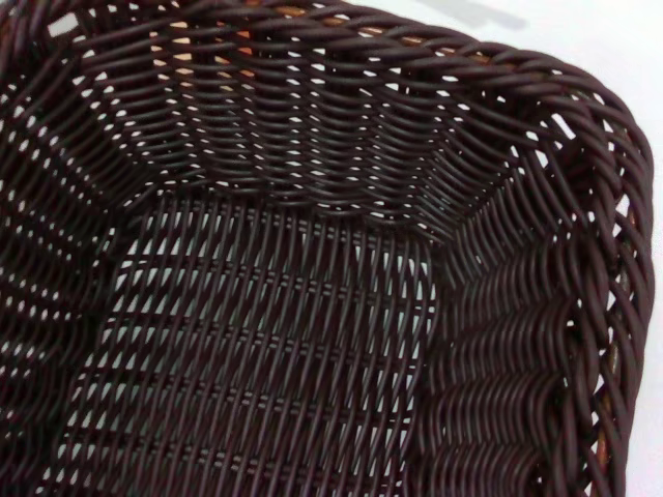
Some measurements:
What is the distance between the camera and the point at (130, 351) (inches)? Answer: 12.2 in
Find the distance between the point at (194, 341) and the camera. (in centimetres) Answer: 31.1 cm
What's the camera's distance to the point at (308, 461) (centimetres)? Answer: 29.3 cm
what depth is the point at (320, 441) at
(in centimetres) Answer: 29.7 cm
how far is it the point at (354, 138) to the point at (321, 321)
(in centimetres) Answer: 9.6 cm
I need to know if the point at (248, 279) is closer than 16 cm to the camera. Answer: no
